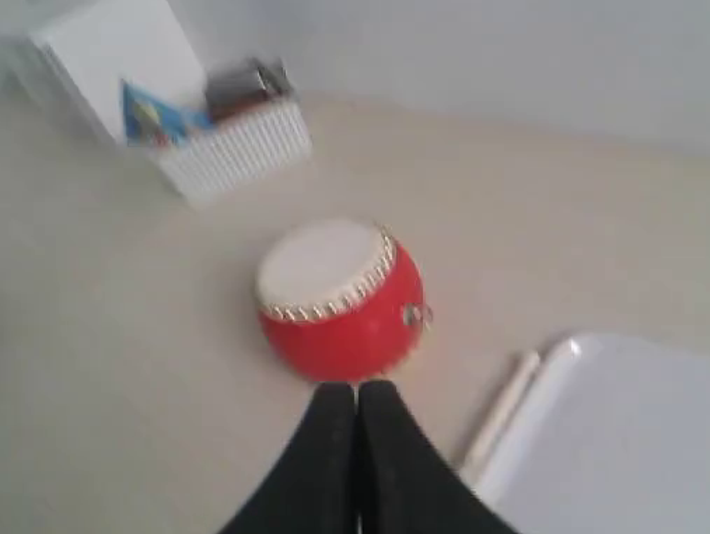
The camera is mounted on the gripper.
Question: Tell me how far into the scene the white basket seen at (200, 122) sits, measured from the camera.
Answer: 88.1 centimetres

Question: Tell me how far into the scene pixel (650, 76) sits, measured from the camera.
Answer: 61.5 centimetres

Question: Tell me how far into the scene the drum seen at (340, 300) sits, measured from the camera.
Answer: 50.9 centimetres

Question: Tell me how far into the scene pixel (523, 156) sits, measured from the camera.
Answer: 74.3 centimetres

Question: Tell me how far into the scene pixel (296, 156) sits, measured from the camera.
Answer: 93.1 centimetres

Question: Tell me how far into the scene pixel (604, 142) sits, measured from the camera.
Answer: 71.0 centimetres

